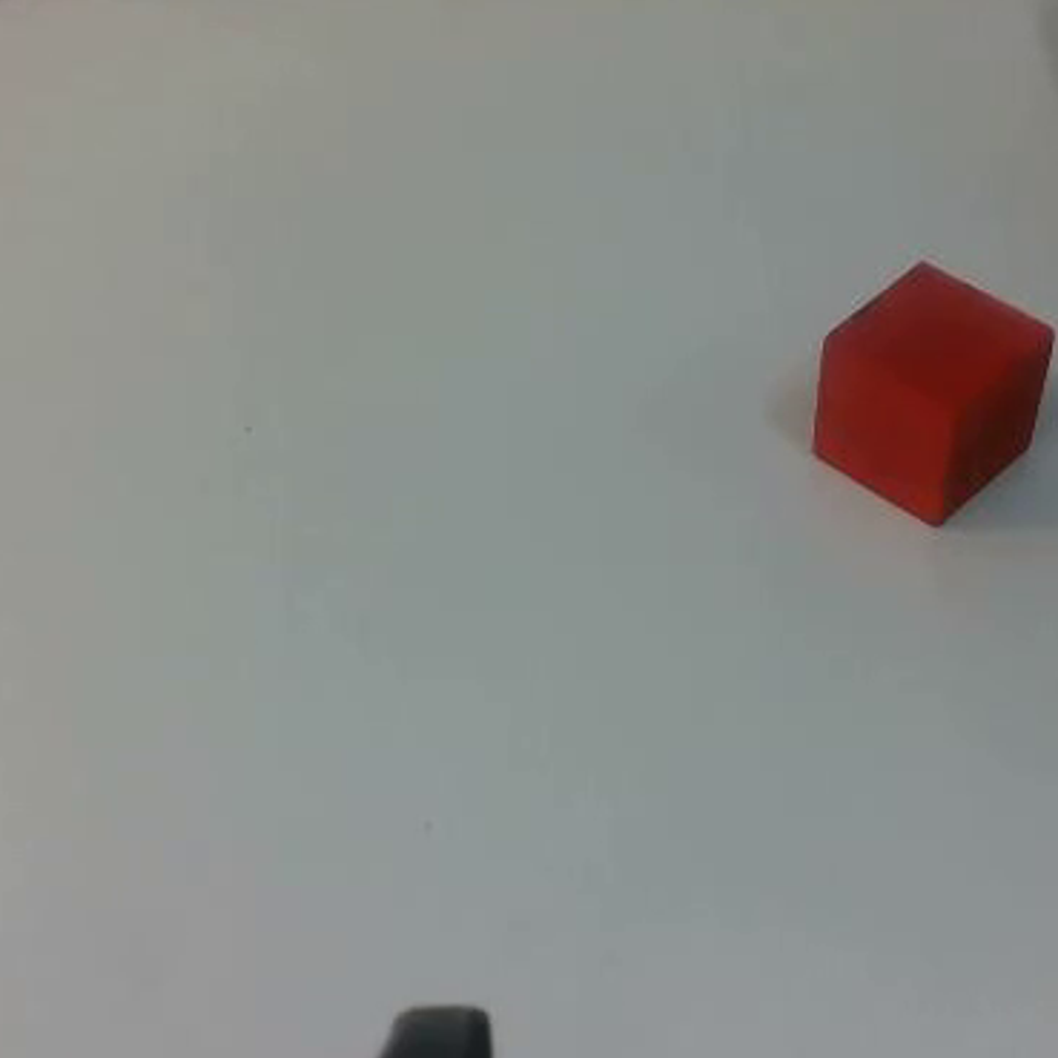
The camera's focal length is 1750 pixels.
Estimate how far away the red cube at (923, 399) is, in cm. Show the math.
True span ≈ 6.7 cm
Opposite edges: (874, 489), (983, 290)
Span in the image = √((983 - 874)² + (489 - 290)²) = 227 px
Distance from the camera = focal length · true span / span in the image = 1750 · 6.7 / 227 = 51.7 cm
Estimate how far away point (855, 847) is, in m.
0.468
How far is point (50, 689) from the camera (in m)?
0.517
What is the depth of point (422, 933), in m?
0.458
